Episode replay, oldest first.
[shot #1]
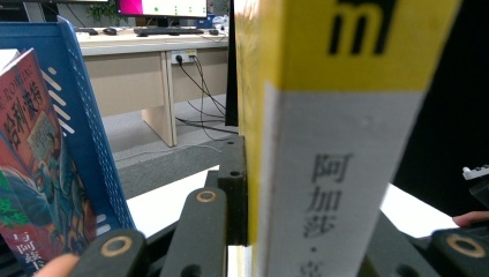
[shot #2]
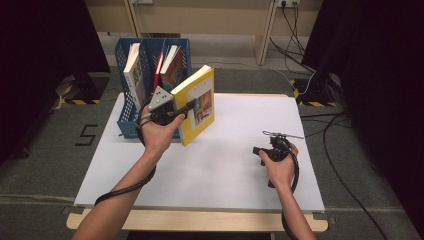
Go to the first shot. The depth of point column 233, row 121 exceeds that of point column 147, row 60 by 0.25 m.
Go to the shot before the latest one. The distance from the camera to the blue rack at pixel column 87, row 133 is 0.33 m.
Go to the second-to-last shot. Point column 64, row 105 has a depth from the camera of 0.30 m.
